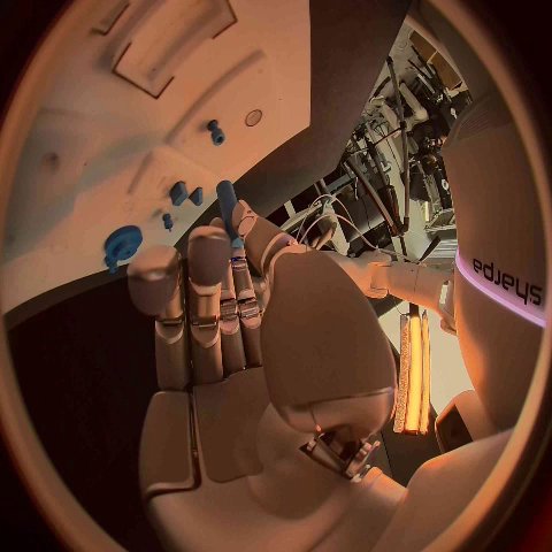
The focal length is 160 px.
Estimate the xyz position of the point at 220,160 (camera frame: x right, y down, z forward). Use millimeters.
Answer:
(-72, -128, 185)

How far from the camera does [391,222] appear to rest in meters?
0.539

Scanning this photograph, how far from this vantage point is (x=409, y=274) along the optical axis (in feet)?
1.079

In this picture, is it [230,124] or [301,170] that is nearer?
[230,124]

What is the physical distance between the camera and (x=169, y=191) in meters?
0.167

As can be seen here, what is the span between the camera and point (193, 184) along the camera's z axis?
192 mm

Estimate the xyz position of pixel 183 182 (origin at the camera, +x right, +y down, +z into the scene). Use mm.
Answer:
(-118, -99, 171)

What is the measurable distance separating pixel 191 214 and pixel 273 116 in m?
0.198

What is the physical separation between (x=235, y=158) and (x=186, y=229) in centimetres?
17.3

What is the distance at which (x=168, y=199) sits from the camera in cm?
17.8

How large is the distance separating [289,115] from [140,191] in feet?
0.692

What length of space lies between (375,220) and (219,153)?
156.6cm

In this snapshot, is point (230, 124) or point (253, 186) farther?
point (253, 186)

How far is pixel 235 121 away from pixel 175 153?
2.82 inches

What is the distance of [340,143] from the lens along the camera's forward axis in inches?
13.97

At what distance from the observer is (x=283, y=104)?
0.150 metres

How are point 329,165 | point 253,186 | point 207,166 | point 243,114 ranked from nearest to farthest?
point 243,114, point 207,166, point 253,186, point 329,165

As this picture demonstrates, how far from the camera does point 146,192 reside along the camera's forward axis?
13.9cm

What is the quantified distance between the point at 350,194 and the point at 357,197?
0.073 metres

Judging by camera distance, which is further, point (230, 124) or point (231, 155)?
point (231, 155)

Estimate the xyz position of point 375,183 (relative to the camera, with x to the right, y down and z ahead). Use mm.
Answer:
(535, -382, 640)

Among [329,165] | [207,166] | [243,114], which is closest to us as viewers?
[243,114]

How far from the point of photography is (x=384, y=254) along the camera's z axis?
40.4 centimetres
